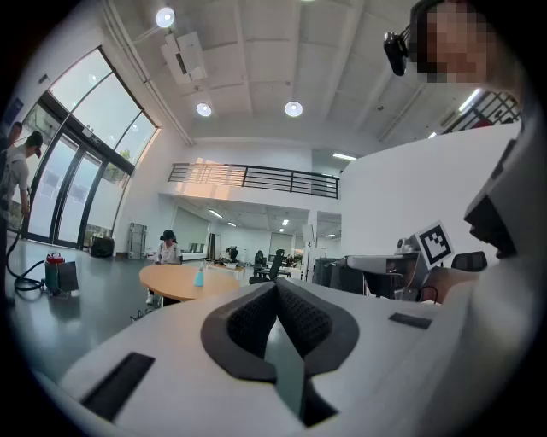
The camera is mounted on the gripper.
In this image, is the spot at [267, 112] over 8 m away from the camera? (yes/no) No
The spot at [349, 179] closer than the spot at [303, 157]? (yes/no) Yes
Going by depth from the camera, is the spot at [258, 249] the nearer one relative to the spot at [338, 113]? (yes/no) No
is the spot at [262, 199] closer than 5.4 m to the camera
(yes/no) Yes
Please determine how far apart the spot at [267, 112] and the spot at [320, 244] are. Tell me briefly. Around 7.39 m.
